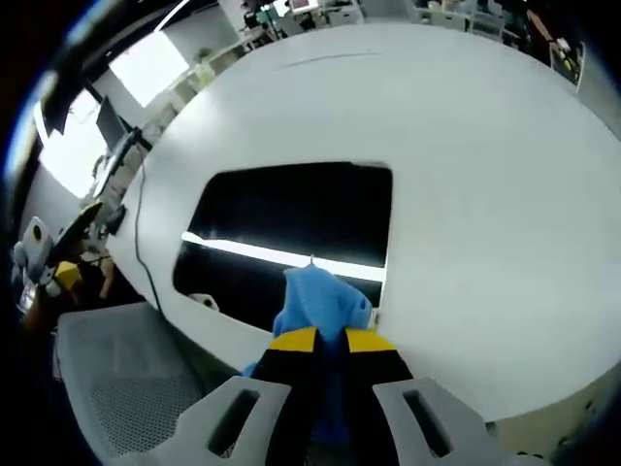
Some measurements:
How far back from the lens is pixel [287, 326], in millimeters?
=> 110 mm
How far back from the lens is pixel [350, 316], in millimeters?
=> 106 mm
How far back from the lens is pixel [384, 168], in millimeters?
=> 167 mm
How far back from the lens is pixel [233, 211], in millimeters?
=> 201 mm
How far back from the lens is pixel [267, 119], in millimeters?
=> 265 mm
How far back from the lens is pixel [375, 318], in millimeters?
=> 125 mm
